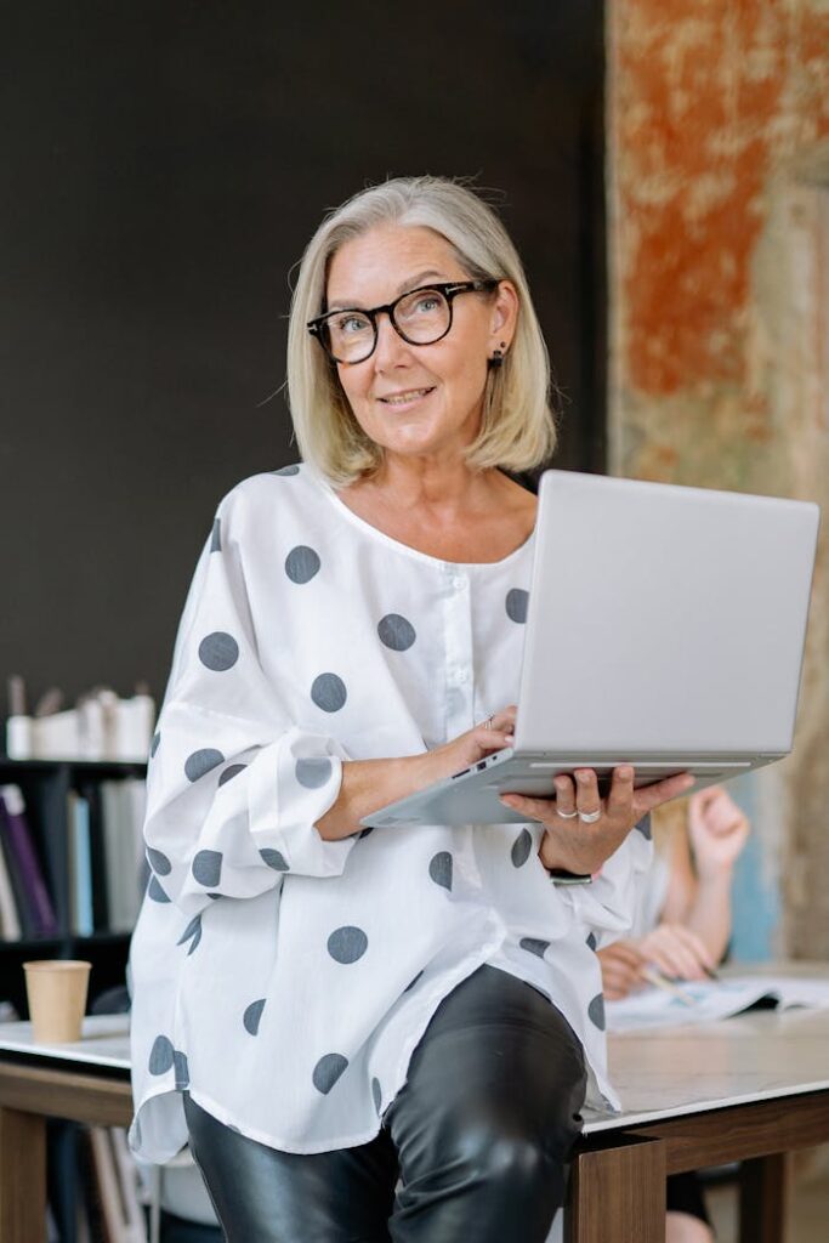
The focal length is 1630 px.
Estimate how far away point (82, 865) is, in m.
3.521
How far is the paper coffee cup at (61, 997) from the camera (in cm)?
194.9
